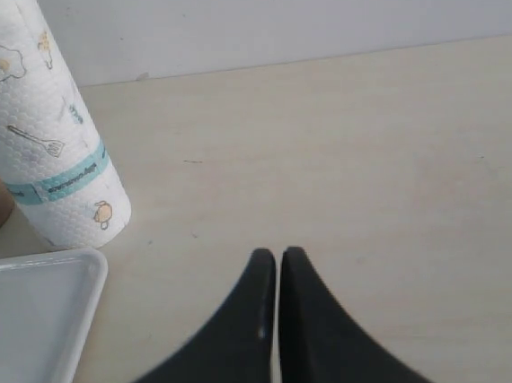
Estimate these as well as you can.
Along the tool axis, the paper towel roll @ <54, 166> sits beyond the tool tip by 22.0 centimetres.
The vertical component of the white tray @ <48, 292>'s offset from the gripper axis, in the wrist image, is 15.5 centimetres down.
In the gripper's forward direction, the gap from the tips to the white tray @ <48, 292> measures 20.3 centimetres.
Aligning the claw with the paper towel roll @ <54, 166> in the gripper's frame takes 17.1 centimetres to the left and 5.1 centimetres down.
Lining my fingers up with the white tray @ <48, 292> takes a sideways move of 18.6 centimetres to the left.
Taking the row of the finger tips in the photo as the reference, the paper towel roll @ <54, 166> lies above it.
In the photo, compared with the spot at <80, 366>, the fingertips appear higher.
